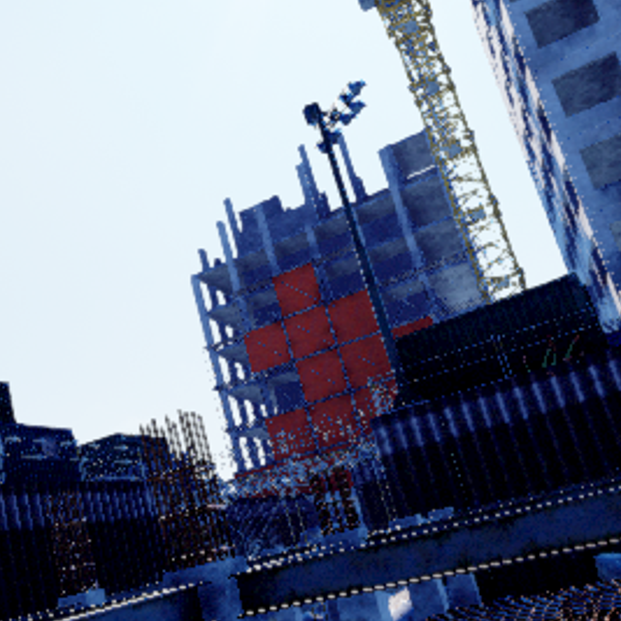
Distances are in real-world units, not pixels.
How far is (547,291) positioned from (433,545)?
19.3 m

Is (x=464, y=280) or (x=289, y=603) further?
(x=464, y=280)

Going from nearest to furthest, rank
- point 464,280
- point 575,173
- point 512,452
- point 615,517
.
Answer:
point 615,517, point 512,452, point 575,173, point 464,280

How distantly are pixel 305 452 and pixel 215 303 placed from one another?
19.9 meters

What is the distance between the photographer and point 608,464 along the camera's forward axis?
2192cm

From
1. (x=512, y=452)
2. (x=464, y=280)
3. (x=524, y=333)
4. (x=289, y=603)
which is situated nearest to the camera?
(x=289, y=603)

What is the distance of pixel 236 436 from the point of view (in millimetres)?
67711

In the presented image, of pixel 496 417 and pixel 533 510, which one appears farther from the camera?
pixel 496 417

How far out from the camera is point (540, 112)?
145ft

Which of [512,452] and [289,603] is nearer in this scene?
[289,603]

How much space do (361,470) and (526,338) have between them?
45.6 feet

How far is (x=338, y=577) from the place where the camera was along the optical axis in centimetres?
638

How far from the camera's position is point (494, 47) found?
55.6 m

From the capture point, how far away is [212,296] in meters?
75.7

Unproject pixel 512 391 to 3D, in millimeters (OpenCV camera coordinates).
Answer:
(5680, 2558, 23066)

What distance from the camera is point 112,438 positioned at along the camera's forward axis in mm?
41520

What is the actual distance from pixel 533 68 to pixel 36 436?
3118 centimetres

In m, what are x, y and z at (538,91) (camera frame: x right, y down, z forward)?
(10.83, -10.53, 41.41)

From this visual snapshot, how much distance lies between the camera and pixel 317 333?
214ft

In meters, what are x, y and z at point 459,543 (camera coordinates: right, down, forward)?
(1.16, 1.92, 6.18)

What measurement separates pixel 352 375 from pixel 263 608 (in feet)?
188

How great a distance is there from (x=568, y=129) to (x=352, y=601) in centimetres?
3415

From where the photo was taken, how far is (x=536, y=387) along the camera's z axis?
22.9 meters
